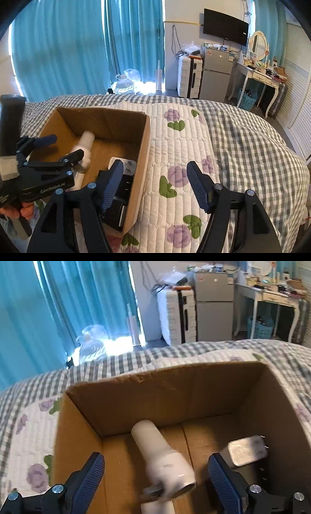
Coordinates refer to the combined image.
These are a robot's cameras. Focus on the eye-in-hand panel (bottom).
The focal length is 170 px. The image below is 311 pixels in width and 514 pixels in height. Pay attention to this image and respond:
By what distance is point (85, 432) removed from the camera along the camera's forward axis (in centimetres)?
16.8

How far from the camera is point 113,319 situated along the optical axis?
184.0 centimetres

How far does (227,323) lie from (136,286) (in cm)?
102.6

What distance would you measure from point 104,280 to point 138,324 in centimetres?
68.0

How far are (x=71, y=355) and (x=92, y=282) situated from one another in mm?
934

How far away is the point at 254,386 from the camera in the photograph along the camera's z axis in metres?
0.19

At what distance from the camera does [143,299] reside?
167.8 cm

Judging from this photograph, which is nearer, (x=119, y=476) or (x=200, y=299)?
(x=119, y=476)

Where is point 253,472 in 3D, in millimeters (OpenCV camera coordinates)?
(109, 90, 146)

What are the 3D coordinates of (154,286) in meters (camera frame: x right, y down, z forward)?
(-0.016, -1.101, 1.591)

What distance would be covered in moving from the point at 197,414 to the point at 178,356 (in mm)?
147

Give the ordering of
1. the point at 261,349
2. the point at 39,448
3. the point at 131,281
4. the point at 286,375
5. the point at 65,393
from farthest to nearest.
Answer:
the point at 131,281 → the point at 261,349 → the point at 286,375 → the point at 39,448 → the point at 65,393

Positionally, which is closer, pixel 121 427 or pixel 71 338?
pixel 121 427

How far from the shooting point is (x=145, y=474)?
7.45 inches

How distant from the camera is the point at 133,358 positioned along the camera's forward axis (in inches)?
13.48

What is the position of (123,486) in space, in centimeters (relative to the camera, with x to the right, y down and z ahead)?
(-4.0, 12.2, 18.1)

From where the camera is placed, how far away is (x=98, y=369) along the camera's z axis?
33.5 centimetres

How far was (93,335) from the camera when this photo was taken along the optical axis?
62.22 inches

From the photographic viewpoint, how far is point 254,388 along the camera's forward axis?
0.19 m

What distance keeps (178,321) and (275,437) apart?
1487 mm

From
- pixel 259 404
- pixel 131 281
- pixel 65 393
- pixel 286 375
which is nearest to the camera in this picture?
pixel 65 393

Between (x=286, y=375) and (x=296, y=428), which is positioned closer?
(x=296, y=428)

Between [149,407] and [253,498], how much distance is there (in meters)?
0.14
